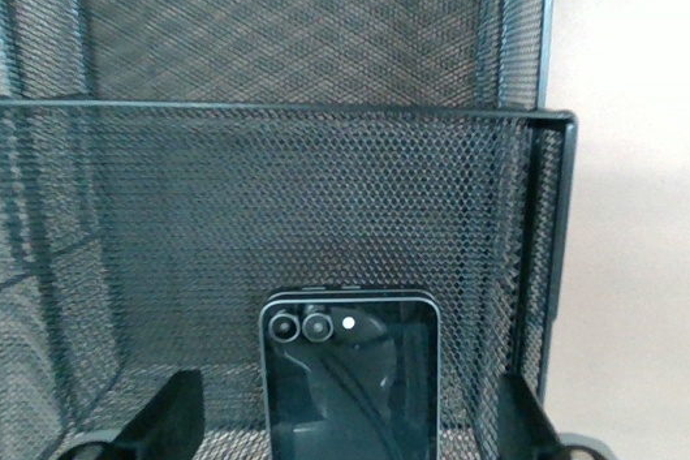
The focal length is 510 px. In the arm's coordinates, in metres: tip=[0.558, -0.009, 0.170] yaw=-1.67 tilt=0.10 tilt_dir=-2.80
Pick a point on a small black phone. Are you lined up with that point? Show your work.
Small black phone: at (349, 353)
Going straight down, the gripper lands at: (356, 341)
Error right in the image ~ -0.002 m
Error up in the image ~ -0.005 m
Image right, in the arm's axes = (cos(yaw), sin(yaw)) = (cos(-1.67), sin(-1.67)) = (-0.099, -0.995)
Image up, in the arm's axes = (-sin(yaw), cos(yaw)) = (0.995, -0.099)
Move = error right * image right + error up * image up = -0.002 * (-0.099, -0.995) + (-0.005) * (0.995, -0.099) = (-0.005, 0.002) m
Target = tip + move = (0.558, -0.009) + (-0.005, 0.002) = (0.553, -0.007) m
Distance to move = sqrt((-0.005)**2 + 0.002**2) = 0.005 m
Lined up (within 0.02 m)? 0.005 < 0.02, so yes
